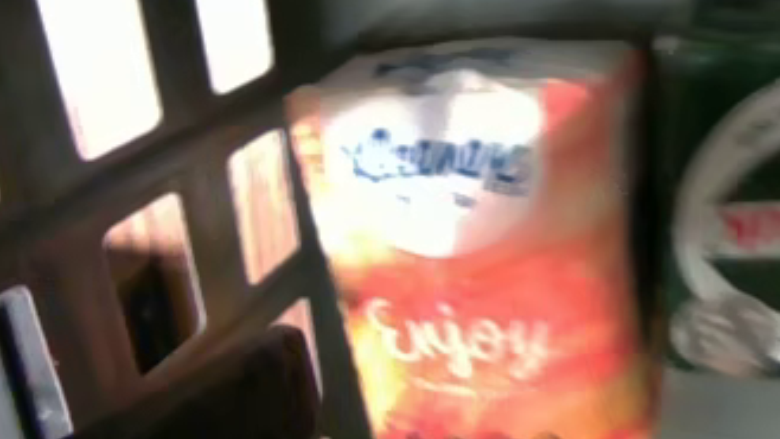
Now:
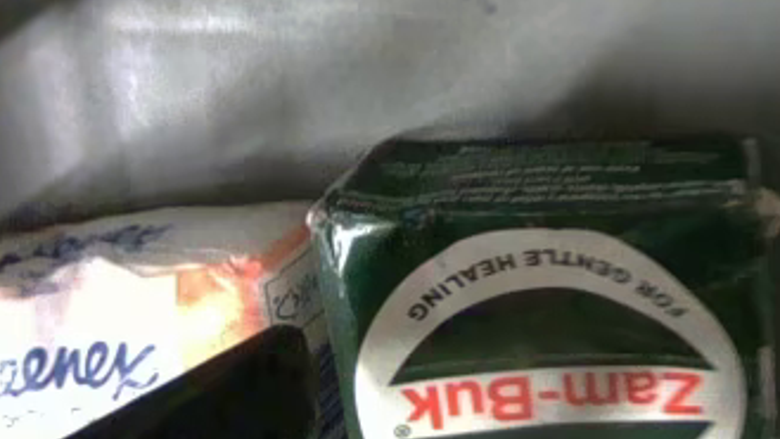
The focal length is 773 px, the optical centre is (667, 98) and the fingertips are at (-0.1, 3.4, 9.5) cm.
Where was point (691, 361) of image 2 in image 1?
out of view
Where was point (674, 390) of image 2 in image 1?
out of view
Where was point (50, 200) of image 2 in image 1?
[390, 27]
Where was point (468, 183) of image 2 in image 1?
out of view
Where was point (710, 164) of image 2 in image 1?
out of view
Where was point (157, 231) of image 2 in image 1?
[513, 52]
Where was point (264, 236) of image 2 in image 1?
[611, 62]
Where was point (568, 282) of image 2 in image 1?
out of view
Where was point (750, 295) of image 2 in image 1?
out of view
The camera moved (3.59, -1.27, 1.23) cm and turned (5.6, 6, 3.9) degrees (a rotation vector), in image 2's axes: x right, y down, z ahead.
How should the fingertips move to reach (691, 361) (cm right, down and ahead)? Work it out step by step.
Match in image 1: out of view, so can't triangulate
Estimated depth ≈ 10.7 cm
Right of the camera = (x - centre x) × depth / focal length = (691 - 667) × 10.7 / 773 = 0.3 cm
Down from the camera = (y - centre y) × depth / focal length = (361 - 98) × 10.7 / 773 = 3.6 cm
From the fingertips = (right, down, depth) - fingertips = (0.3, 3.6, 10.7) - (-0.1, 3.4, 9.5) = (0.4, 0.2, 1.2) cm
Between the fingers? maybe
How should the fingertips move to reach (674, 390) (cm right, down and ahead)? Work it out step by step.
Match in image 1: out of view, so can't triangulate
Estimated depth ≈ 10.8 cm
Right of the camera = (x - centre x) × depth / focal length = (674 - 667) × 10.8 / 773 = 0.1 cm
Down from the camera = (y - centre y) × depth / focal length = (390 - 98) × 10.8 / 773 = 4.1 cm
From the fingertips = (right, down, depth) - fingertips = (0.1, 4.1, 10.8) - (-0.1, 3.4, 9.5) = (0.2, 0.7, 1.3) cm
Between the fingers? maybe
